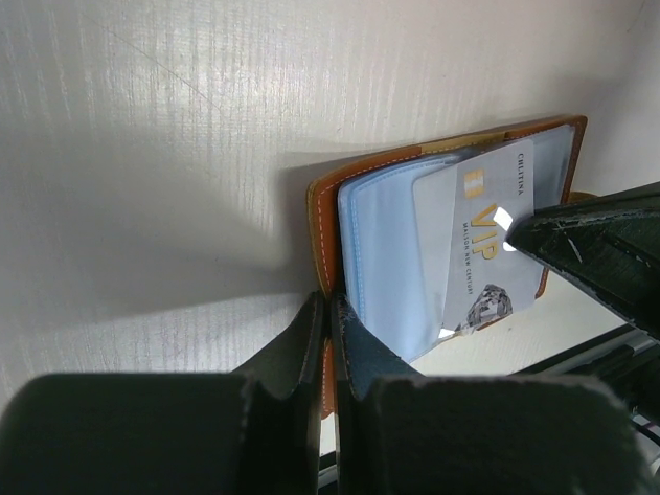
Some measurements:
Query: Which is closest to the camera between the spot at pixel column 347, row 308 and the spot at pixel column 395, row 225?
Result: The spot at pixel column 347, row 308
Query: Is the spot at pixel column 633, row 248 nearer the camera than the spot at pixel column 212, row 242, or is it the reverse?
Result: The spot at pixel column 212, row 242
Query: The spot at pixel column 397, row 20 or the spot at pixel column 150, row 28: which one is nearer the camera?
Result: The spot at pixel column 150, row 28
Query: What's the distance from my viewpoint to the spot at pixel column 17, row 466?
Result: Around 3.0cm
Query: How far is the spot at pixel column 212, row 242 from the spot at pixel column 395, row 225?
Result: Around 6.4cm
